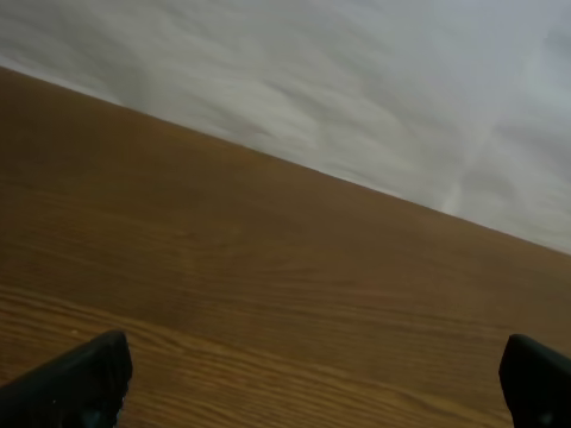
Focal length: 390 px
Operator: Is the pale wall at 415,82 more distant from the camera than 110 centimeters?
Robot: Nope.
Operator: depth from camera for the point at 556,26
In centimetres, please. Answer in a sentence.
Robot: The point at 556,26 sits about 51.1 centimeters away.
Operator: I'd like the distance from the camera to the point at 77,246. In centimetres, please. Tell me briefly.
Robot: Close to 35.3 centimeters.
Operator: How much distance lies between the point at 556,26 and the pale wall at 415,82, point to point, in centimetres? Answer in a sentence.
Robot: That's roughly 20.1 centimeters.
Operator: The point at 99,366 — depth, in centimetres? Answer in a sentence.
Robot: The camera is 9.0 centimeters from the point at 99,366.
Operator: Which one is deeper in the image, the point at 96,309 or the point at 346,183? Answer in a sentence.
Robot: The point at 346,183 is further away.
